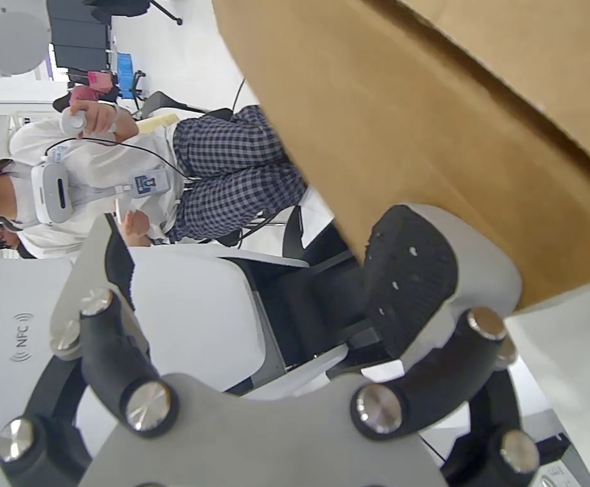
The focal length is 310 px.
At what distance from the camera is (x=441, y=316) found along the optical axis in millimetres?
78

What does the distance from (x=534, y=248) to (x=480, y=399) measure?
39 mm

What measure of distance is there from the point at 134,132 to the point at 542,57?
992 millimetres

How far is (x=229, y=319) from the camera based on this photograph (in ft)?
1.157

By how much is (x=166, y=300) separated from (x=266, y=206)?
1.638 ft

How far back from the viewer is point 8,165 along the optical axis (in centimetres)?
69.5

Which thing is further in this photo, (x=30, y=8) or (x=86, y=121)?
(x=86, y=121)

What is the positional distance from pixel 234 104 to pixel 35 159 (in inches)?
49.24

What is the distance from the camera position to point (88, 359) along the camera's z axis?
69 millimetres

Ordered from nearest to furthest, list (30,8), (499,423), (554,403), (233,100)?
(499,423)
(554,403)
(30,8)
(233,100)

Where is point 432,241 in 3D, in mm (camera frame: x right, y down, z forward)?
(37, 0, 86)

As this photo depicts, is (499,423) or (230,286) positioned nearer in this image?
(499,423)

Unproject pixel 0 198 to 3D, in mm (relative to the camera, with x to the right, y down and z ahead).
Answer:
(-731, -103, 669)

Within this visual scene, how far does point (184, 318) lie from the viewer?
317mm

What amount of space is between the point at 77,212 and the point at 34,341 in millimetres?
658

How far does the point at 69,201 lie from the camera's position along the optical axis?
72.6 centimetres

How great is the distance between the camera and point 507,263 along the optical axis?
80 mm

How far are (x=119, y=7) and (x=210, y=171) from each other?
2329mm

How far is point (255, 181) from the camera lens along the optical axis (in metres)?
0.758

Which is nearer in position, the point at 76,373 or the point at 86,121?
the point at 76,373

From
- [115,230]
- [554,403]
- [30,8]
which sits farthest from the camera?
[30,8]

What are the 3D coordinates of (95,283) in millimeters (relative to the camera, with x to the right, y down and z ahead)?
(-58, 12, 86)

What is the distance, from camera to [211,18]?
1.772 metres
